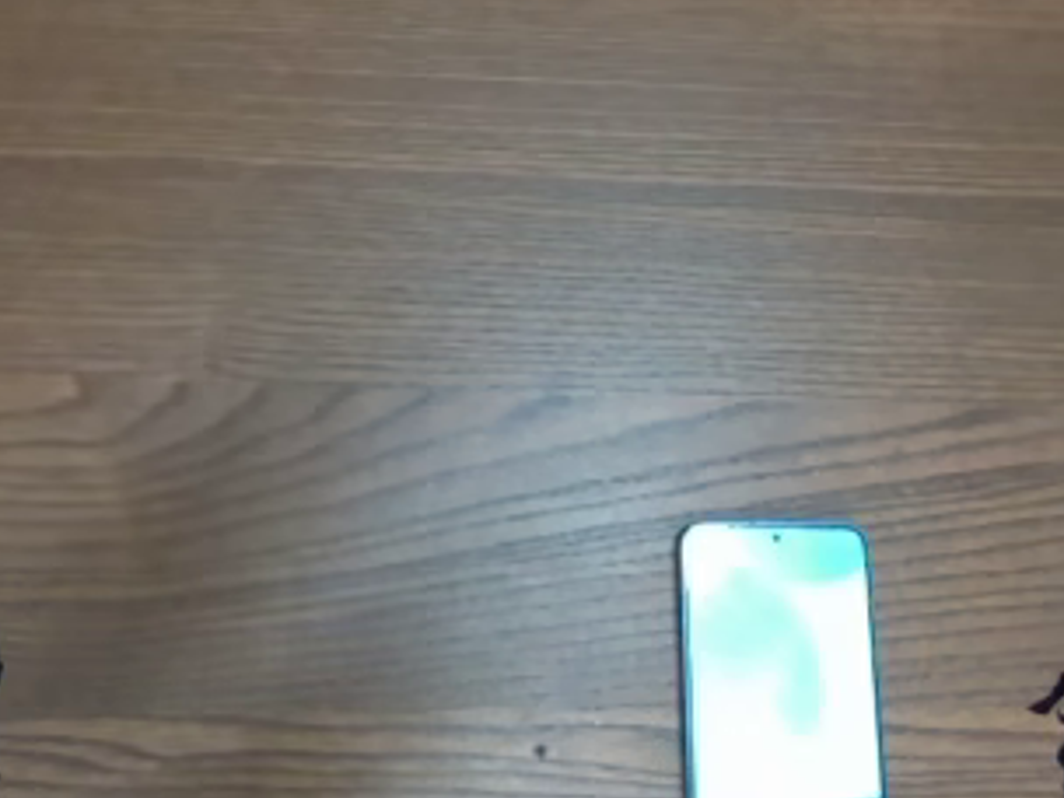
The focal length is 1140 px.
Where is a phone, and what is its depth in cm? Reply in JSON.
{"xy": [775, 579], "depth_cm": 43.8}
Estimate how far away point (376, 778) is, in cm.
40.7
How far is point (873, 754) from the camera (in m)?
0.426
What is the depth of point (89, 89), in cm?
45.8
